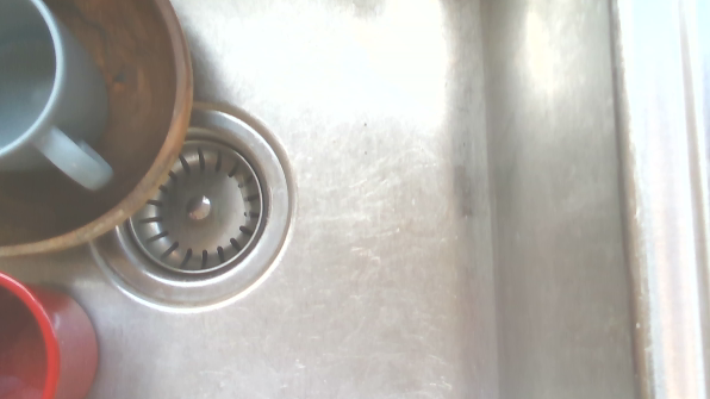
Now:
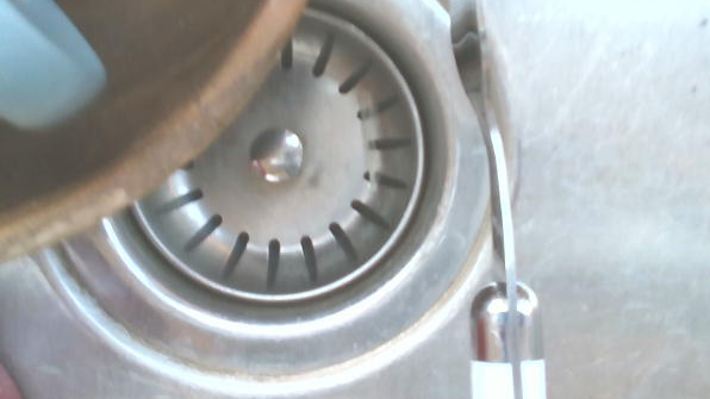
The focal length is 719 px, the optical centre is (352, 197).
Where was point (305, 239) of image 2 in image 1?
[218, 247]
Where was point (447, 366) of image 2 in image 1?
[277, 287]
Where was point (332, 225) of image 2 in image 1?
[231, 239]
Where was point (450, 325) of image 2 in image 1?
[276, 269]
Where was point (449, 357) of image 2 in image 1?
[277, 284]
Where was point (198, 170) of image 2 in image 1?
[165, 221]
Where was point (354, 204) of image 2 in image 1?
[240, 227]
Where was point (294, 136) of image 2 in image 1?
[206, 198]
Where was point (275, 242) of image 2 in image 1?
[205, 250]
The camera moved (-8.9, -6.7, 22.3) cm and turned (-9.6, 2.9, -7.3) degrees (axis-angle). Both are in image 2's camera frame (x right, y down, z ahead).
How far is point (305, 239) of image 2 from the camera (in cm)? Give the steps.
Match in image 1: (218, 247)
Lens distortion: small
Without the rotation = (218, 247) rotated by (9.6, -2.9, 7.3) degrees = (182, 106)
Shift in y = 106 - 239 = -133 px
Pixels from centre = 106 - 197 = -91 px
Depth = (focal length × move down - pixels from centre × move ahead) / shift = (719 × (-6.7) - (-91) × 22.3) / (-133) = (-4817.3 - (-2029.3)) / (-133) = -2788 / (-133) = 21.0 cm
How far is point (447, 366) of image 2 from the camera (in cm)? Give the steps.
Match in image 1: (277, 287)
Lens distortion: small
Without the rotation = (277, 287) rotated by (9.6, -2.9, 7.3) degrees = (237, 154)
Shift in y = 154 - 366 = -212 px
Pixels from centre = 154 - 197 = -43 px
Depth = (focal length × move down - pixels from centre × move ahead) / shift = (719 × (-6.7) - (-43) × 22.3) / (-212) = (-4817.3 - (-958.9)) / (-212) = -3858.4 / (-212) = 18.2 cm
